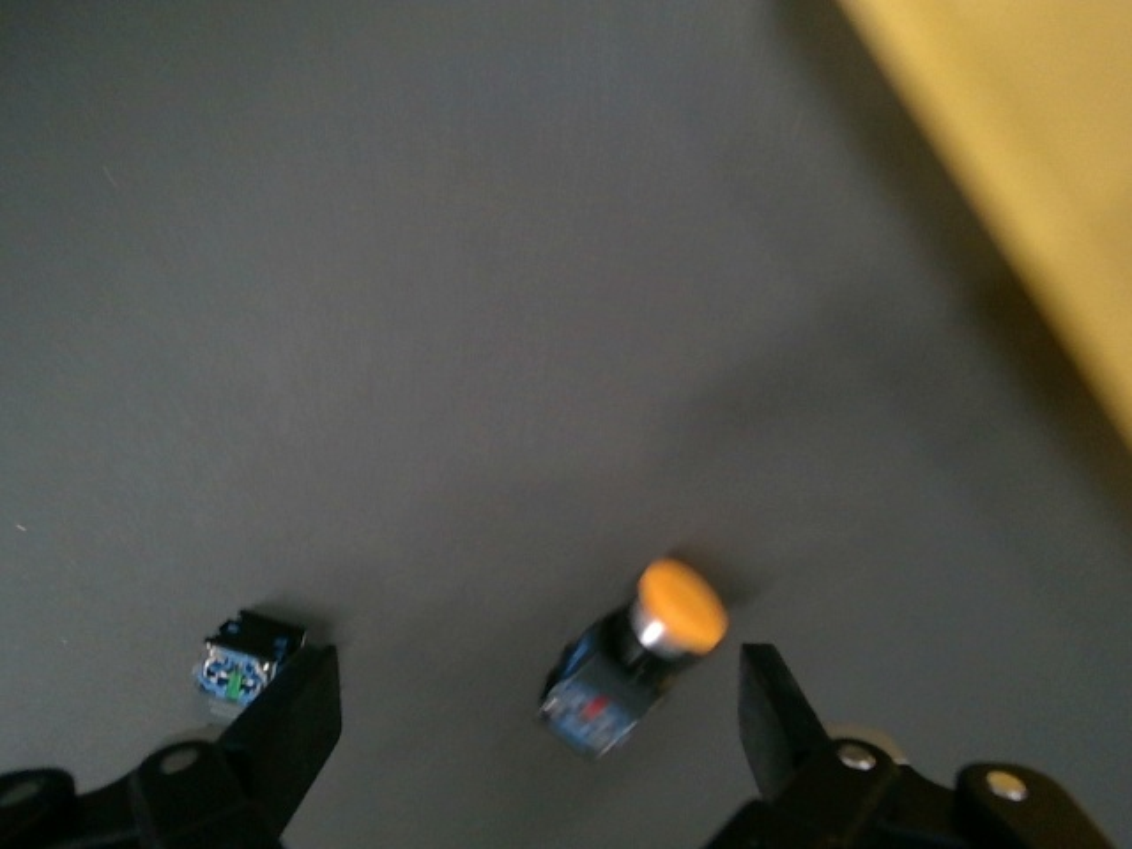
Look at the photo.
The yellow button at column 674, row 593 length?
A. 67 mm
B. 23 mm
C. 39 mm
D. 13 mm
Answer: C
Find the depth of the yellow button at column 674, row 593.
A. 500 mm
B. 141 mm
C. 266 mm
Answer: C
